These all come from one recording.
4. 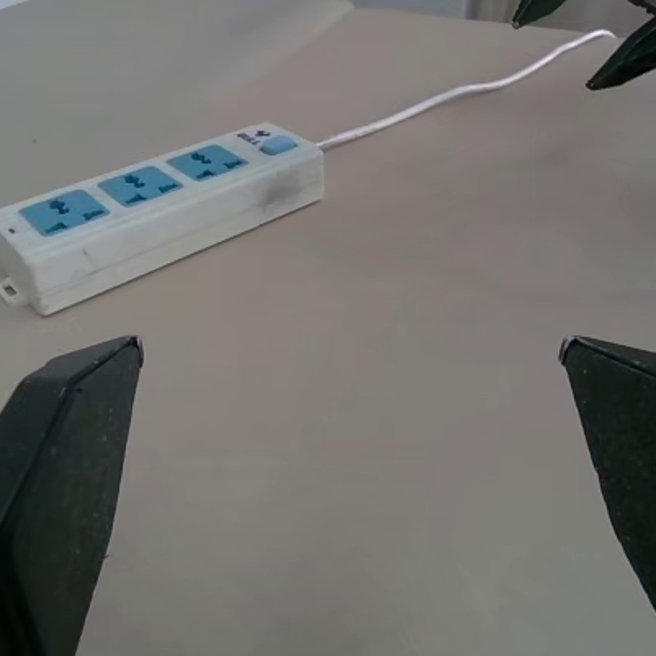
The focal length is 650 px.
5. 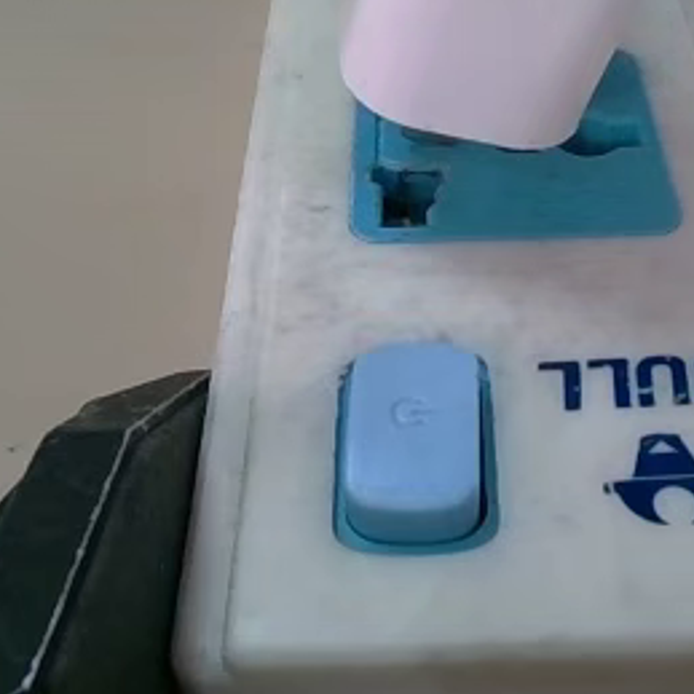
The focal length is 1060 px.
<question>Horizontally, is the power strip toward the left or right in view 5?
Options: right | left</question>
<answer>right</answer>
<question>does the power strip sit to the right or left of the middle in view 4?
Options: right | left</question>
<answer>left</answer>
